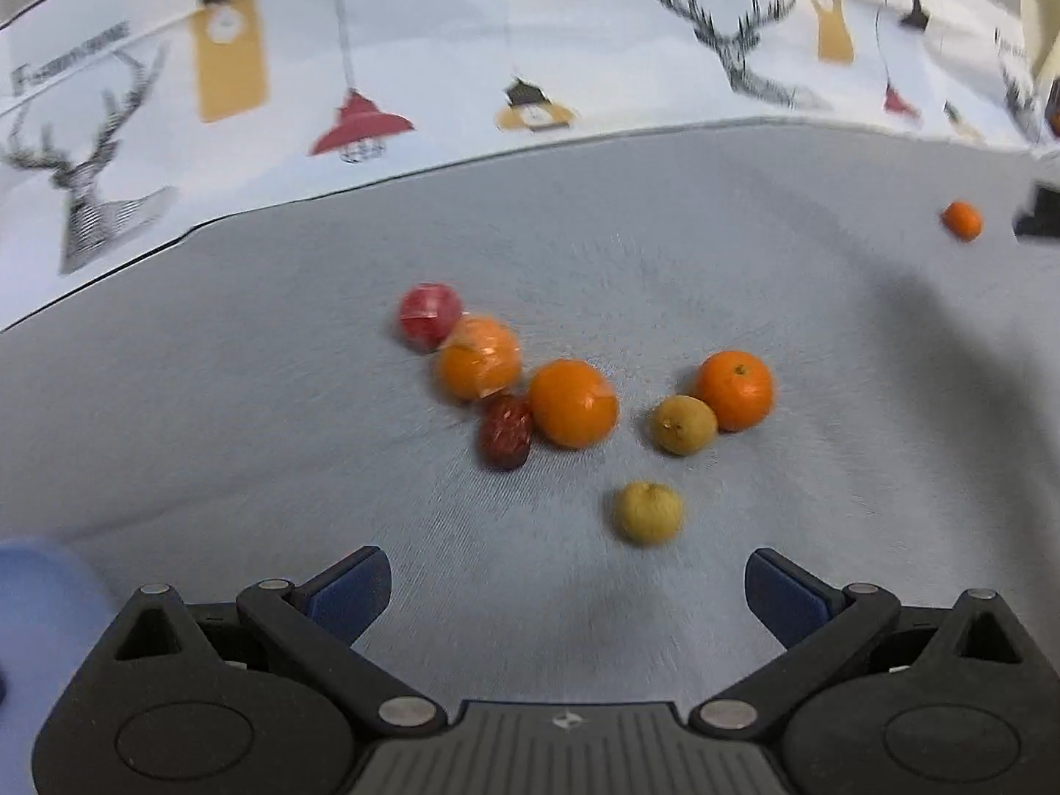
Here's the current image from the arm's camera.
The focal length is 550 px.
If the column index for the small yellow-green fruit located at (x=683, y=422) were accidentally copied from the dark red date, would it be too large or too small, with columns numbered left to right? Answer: Too small
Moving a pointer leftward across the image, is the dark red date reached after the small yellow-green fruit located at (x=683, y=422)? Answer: Yes
